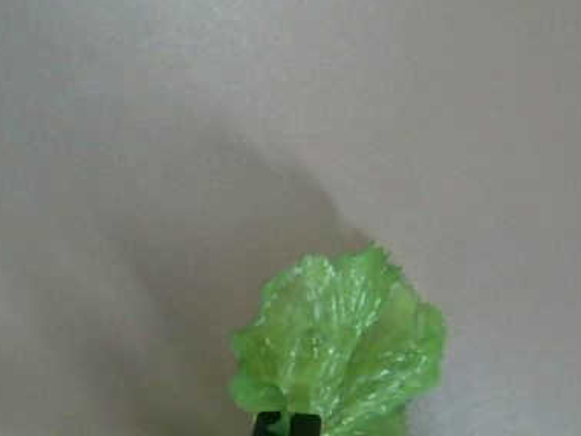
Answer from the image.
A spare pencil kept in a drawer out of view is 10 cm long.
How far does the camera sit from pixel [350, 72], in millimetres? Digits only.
205
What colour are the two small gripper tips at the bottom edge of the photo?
The gripper tips are black.
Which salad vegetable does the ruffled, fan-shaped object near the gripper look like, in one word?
Lettuce
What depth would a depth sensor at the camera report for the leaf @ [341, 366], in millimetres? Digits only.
169
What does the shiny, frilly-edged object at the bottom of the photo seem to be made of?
It seems to be made of thin, glossy plastic.
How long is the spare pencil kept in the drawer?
10 cm long
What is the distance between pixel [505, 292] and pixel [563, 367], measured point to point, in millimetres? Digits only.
42
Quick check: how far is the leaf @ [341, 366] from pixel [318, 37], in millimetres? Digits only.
109
